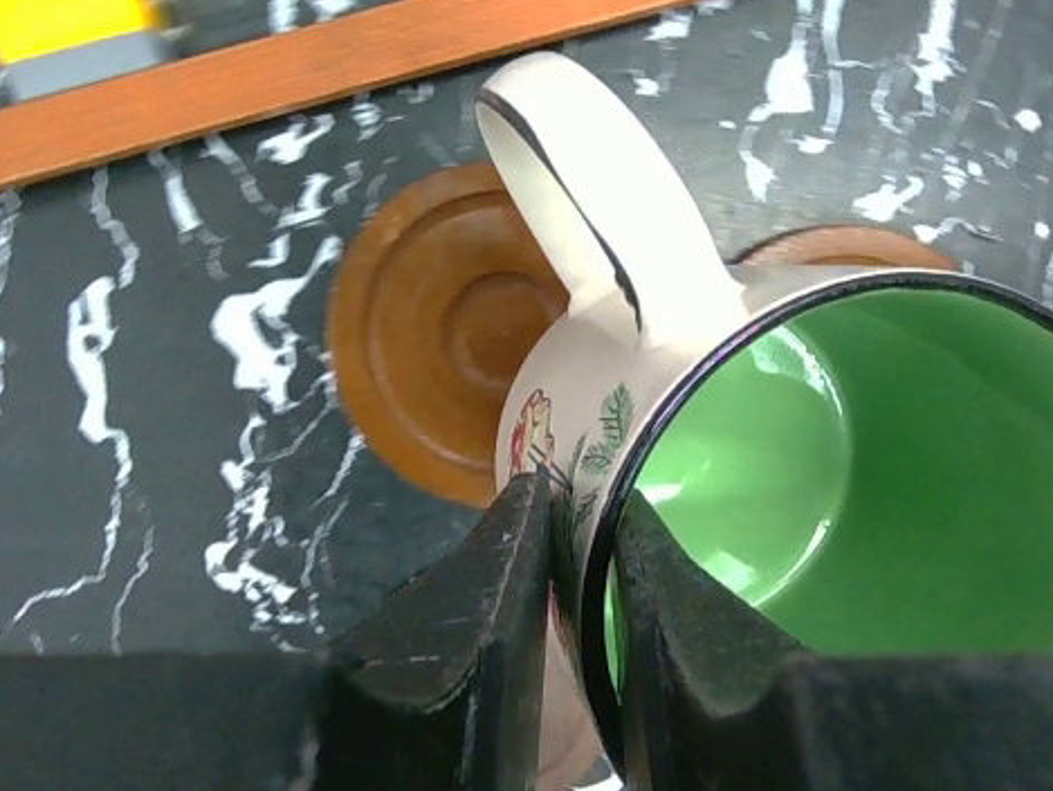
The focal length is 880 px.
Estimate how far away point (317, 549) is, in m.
0.294
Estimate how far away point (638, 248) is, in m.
0.132
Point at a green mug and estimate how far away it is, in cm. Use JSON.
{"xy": [894, 455], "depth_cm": 20.3}
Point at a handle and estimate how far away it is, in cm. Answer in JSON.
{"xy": [616, 223], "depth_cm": 13.2}
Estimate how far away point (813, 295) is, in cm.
12.8
